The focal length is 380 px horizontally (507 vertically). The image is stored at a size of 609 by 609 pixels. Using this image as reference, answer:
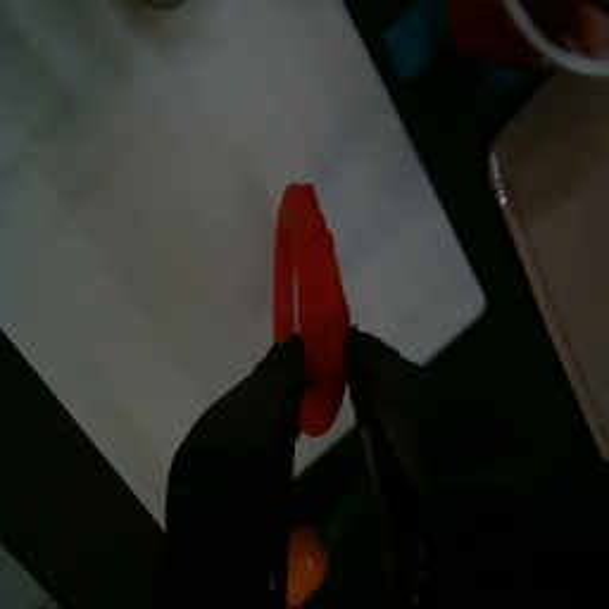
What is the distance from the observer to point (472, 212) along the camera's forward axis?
0.781ft

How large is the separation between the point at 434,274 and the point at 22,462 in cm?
30.4

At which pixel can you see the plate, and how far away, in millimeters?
[562, 215], 240 millimeters

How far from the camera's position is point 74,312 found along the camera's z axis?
244 mm

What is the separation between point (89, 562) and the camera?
280 millimetres

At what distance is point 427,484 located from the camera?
0.072 m

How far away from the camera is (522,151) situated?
9.10 inches

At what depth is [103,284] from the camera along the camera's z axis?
24.1 centimetres

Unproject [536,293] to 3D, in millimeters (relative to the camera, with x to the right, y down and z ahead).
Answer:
(153, -4, 247)

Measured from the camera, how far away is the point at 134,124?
223 millimetres

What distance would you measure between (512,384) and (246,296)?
190 mm

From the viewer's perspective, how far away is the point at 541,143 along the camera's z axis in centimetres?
23.0

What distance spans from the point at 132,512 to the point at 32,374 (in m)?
0.101

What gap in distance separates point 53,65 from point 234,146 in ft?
0.359

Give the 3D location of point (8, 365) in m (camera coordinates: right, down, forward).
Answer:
(-0.202, 0.032, 0.250)
